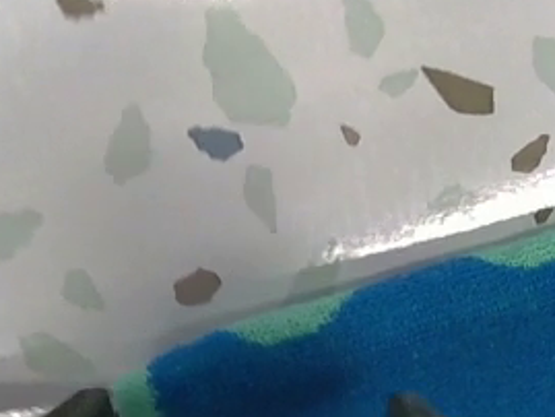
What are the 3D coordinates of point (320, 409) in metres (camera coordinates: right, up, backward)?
(0.010, -0.046, -0.181)

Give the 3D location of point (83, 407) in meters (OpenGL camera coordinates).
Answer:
(-0.032, -0.032, -0.129)

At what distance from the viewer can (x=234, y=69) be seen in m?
0.17

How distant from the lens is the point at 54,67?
0.16m

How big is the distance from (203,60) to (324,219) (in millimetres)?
42

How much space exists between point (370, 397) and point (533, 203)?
5.8 cm

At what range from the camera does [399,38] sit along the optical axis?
0.17 metres

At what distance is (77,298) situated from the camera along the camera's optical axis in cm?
17.1

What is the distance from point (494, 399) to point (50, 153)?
114 mm

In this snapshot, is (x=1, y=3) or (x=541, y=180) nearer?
(x=1, y=3)

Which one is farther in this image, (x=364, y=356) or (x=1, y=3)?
(x=364, y=356)

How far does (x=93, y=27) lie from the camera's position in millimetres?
162

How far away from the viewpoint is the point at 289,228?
17.6 centimetres

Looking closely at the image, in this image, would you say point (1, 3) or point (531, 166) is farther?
point (531, 166)

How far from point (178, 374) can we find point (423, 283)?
0.191 feet

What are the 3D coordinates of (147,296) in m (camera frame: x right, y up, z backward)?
(-0.028, -0.019, -0.174)

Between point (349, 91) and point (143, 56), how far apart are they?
0.04m

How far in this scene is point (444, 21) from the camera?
173 millimetres

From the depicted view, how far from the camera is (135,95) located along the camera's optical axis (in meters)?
0.17

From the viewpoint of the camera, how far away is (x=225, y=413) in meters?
0.18

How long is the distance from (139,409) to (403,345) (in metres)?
0.06
